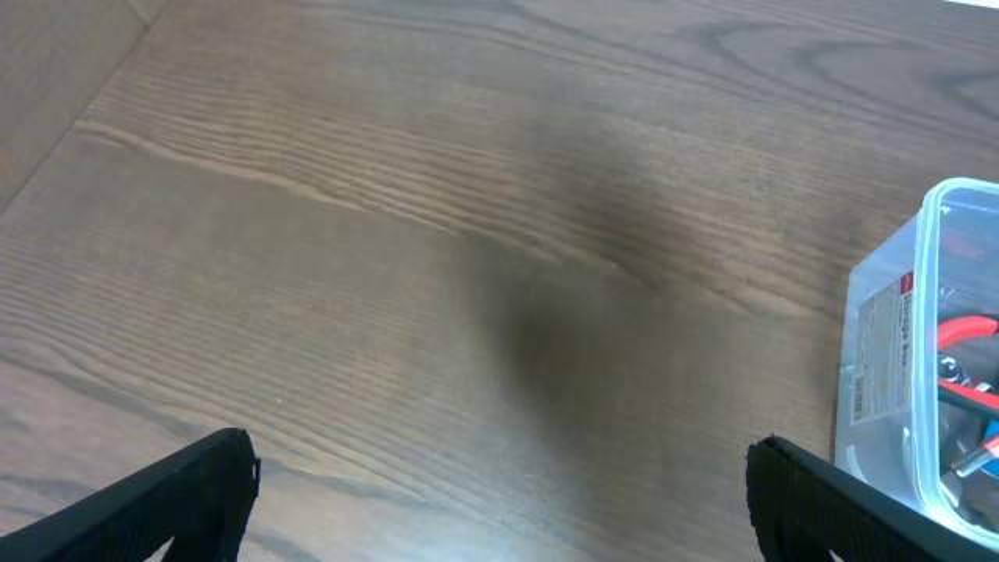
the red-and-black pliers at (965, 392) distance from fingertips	13 in
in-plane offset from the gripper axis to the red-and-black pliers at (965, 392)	right by 10 in and down by 4 in
